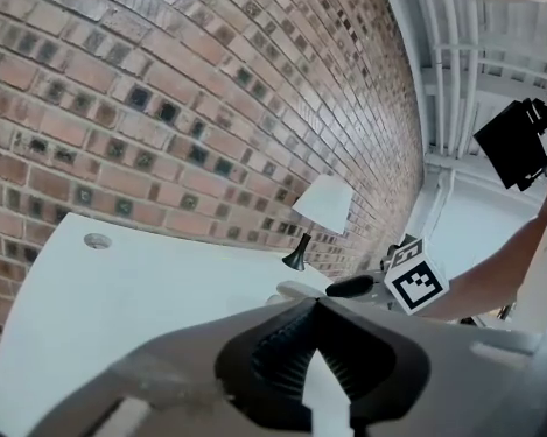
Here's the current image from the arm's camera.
### Give the range difference of the spot at (x=413, y=79) relative to the spot at (x=318, y=219). I need it in mm. Return JSON.
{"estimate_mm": 357}

### Estimate depth: the spot at (x=182, y=110). I need it in mm. Return JSON.
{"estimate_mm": 355}

### Need depth of the spot at (x=195, y=110) from the camera. I need it in mm. Return JSON.
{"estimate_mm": 371}

### For my depth test, please say which of the spot at (x=229, y=188) and the spot at (x=198, y=69) is the farther object. Return JSON.
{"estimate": "spot at (x=229, y=188)"}

### What is the distance between the camera and the spot at (x=446, y=211)? I need it in mm. Return JSON.
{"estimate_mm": 1949}

